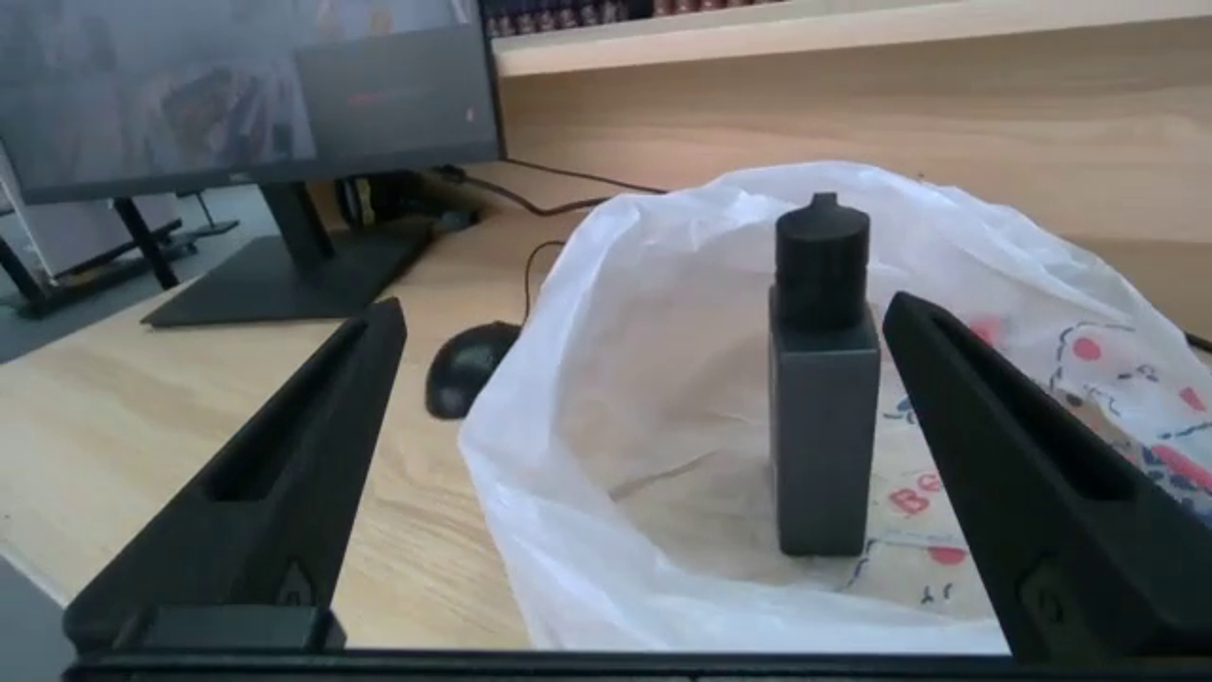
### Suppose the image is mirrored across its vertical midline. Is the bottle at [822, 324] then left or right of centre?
left

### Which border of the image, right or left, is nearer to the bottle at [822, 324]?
right

